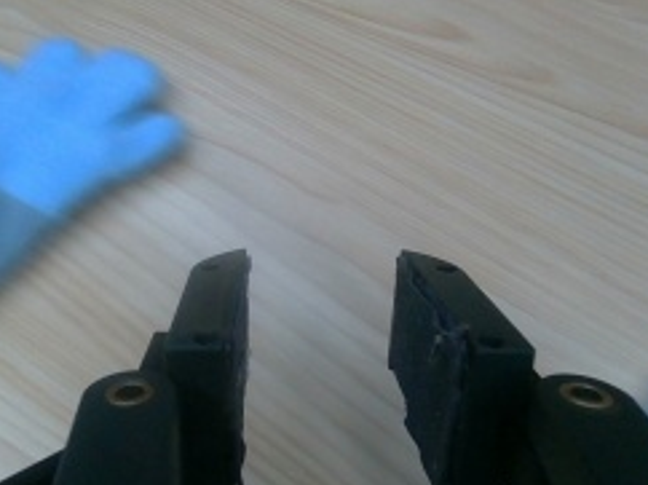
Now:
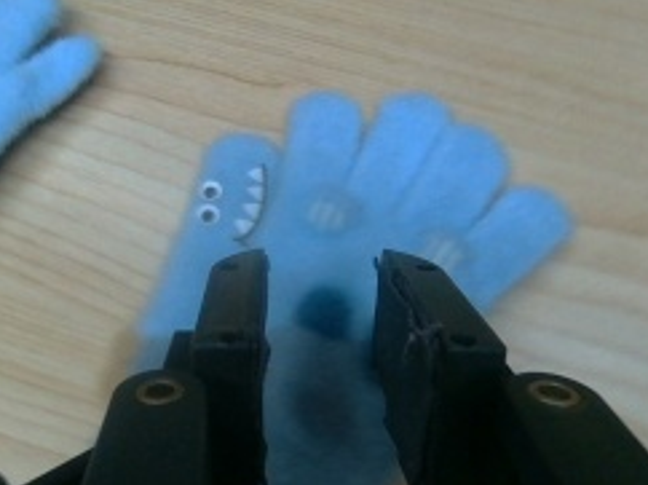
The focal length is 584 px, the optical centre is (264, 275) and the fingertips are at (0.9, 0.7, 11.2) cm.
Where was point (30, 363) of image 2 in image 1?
[57, 394]
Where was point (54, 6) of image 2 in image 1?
[155, 79]
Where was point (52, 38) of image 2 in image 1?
[146, 110]
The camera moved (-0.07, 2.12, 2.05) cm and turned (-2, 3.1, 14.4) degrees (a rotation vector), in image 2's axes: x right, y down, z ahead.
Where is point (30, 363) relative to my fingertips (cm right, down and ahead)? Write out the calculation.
Same point in image 1: (57, 394)
Lens distortion: small
With the camera's turn undone = (57, 394) rotated by (2, -3.1, -14.4) degrees = (57, 427)
Shift in y = 427 - 363 = 64 px
Pixels from centre = 427 - 275 = 152 px
Depth = (focal length · move down - pixels from centre · move ahead) / shift = (584 · 2.12 - 152 · 2.05) / 64 = (1238.08 - 311.6) / 64 = 926.48 / 64 = 14.5 cm
Right of the camera = (x - centre x) · depth / focal length = (30 - 264) · 14.5 / 584 = -5.8 cm
Down from the camera = (y - centre y) · depth / focal length = (363 - 275) · 14.5 / 584 = 2.2 cm
From the fingertips = (right, down, depth) - fingertips = (-5.8, 2.2, 14.5) - (0.9, 0.7, 11.2) = (-6.7, 1.5, 3.3) cm
Would closing now pinch that exact spot? no
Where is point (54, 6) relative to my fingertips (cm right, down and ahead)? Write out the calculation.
Same point in image 1: (155, 79)
Lens distortion: small
With the camera's turn undone = (155, 79) rotated by (2, -3.1, -14.4) degrees = (71, 92)
Shift in y = 92 - 6 = 86 px
Pixels from centre = 92 - 275 = -183 px
Depth = (focal length · move down - pixels from centre · move ahead) / shift = (584 · 2.12 - (-183) · 2.05) / 86 = (1238.08 - (-375.15)) / 86 = 1613.23 / 86 = 18.8 cm
Right of the camera = (x - centre x) · depth / focal length = (54 - 264) · 18.8 / 584 = -6.8 cm
Down from the camera = (y - centre y) · depth / focal length = (6 - 275) · 18.8 / 584 = -8.7 cm
From the fingertips = (right, down, depth) - fingertips = (-6.8, -8.7, 18.8) - (0.9, 0.7, 11.2) = (-7.7, -9.4, 7.6) cm
Would closing now pinch that exact spot? no
